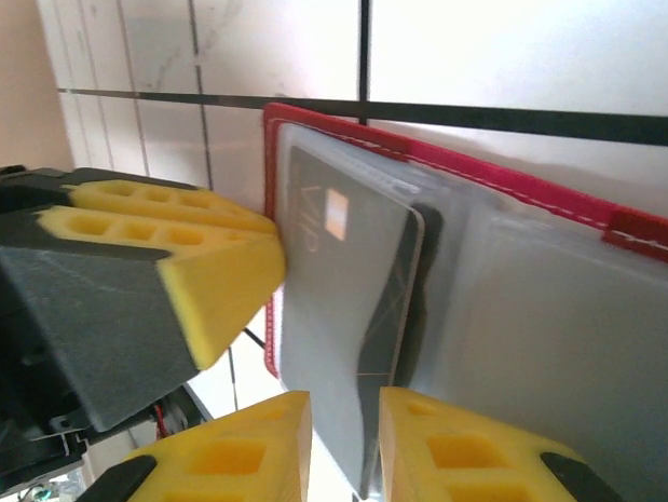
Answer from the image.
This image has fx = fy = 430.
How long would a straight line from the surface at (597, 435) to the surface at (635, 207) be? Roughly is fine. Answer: 4 centimetres
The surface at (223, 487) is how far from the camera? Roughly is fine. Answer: 6 centimetres
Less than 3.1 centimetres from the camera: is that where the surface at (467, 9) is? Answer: no
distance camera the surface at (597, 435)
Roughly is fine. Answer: 7 centimetres
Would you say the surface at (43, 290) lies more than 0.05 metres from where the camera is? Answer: yes
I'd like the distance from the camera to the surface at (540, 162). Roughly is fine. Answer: 7 centimetres
